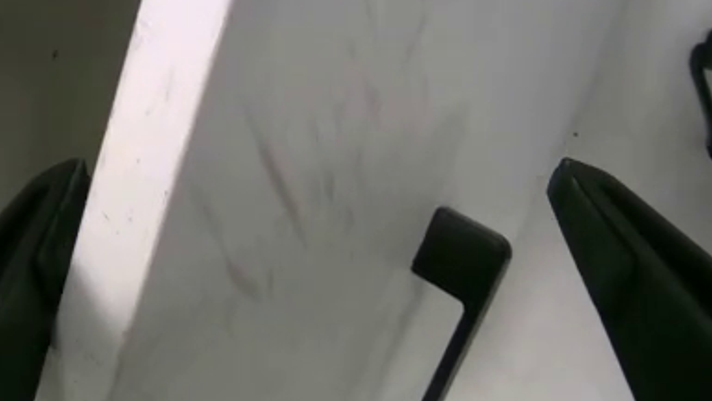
(1) Check whether the distance from the camera to the point at (529, 281) is below 90 cm.
Solution: yep
(2) What's the z-distance of the point at (526, 364) from the camera? Give it in centimetres. Roughly is fine.
Solution: 56 cm
(3) Which of these two is further from the camera: the point at (596, 146), the point at (703, 363)?
Solution: the point at (596, 146)
(4) Checking: how far is the point at (515, 340) from my camera right now? Give it in centimetres. Roughly is fine.
Solution: 57 cm
(5) How far away does the point at (507, 322) sit from the point where this was shot? Give it in centimetres. Roughly is fine.
Solution: 57 cm
(6) Checking: how far is the point at (620, 145) from my camera right now? Give it in centimetres. Roughly is fine.
Solution: 54 cm
